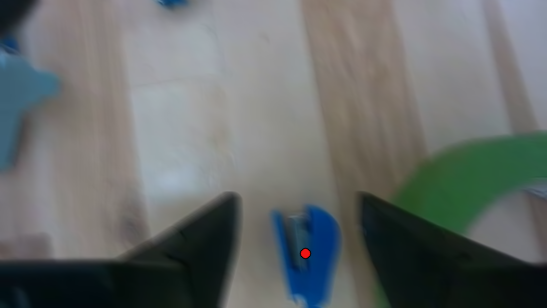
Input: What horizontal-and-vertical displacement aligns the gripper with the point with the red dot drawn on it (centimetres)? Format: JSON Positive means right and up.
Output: {"right_cm": 0.2, "up_cm": -2.0}
